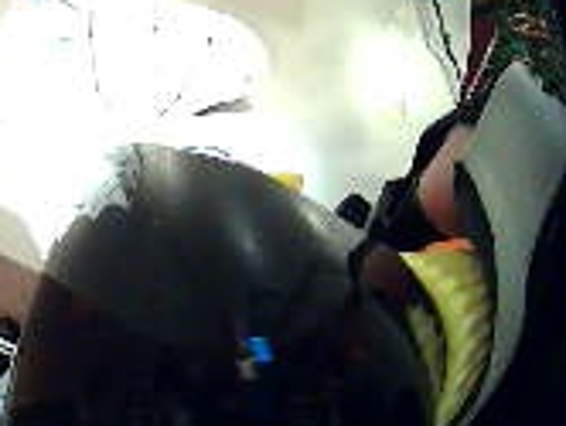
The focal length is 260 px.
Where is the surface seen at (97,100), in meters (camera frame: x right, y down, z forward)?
(-0.139, -0.087, 0.159)

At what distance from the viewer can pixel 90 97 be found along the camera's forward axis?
0.154 m

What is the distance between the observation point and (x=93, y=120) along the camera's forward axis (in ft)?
0.543

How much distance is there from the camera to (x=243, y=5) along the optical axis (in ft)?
0.600

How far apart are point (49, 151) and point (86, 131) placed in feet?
0.136

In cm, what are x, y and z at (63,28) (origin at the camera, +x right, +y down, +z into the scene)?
(-15.2, -14.0, 11.7)

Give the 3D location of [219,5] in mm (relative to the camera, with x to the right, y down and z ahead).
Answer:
(-33, -166, 175)

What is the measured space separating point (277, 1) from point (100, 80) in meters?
0.171

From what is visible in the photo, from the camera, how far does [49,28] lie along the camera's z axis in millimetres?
111

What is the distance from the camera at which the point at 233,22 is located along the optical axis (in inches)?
7.36

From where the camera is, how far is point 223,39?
193mm

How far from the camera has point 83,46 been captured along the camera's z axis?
0.133 m

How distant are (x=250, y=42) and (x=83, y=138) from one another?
169 mm

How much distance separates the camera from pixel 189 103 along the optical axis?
208mm

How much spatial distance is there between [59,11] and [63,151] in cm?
12.5

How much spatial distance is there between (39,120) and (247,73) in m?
0.191

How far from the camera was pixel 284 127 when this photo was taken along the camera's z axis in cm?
26.2
